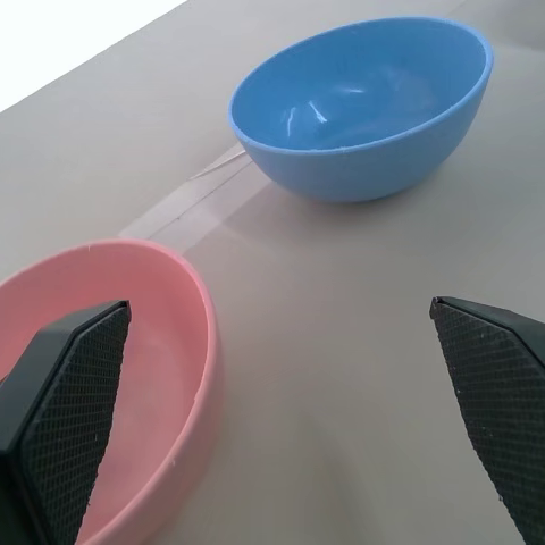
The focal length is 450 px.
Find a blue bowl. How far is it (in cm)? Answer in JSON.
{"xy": [366, 102], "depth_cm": 30.0}
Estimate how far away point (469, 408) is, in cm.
8.9
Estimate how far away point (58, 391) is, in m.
0.07
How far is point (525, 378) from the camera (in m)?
0.07
